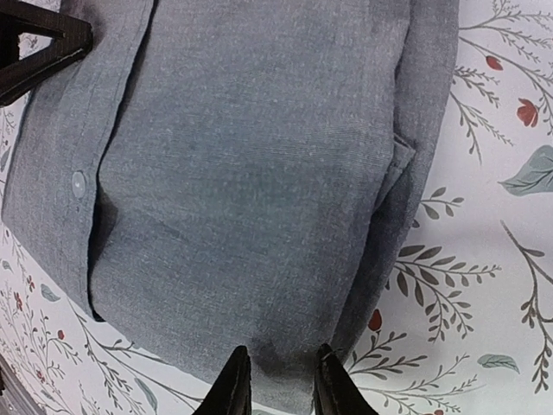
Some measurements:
Looking at this photo, what's the depth of pixel [84, 69], in cm? Use a full sentence.
=> From the look of it, pixel [84, 69] is 12.8 cm from the camera.
For this image, determine the depth of pixel [177, 331]. Answer in cm. Use a full sentence.
=> From where the picture was taken, pixel [177, 331] is about 10.5 cm away.
between pixel [238, 159] and pixel [29, 102] which is further from camera
Use a full sentence.
=> Of pixel [238, 159] and pixel [29, 102], the more distant from the viewpoint is pixel [29, 102].
i need the depth for the shirt located at [259, 173]
Answer in cm. Use a full sentence.
=> The shirt located at [259, 173] lies at roughly 9.3 cm from the camera.
I want to know how far pixel [170, 108] is from the camera. Answer in cm. Use a full sentence.
=> Pixel [170, 108] has a depth from the camera of 9.9 cm.
Quick one: pixel [34, 206] or pixel [215, 375], which is farther out from the camera? Use a full sentence.
=> Of pixel [215, 375] and pixel [34, 206], the one farther from the camera is pixel [34, 206].
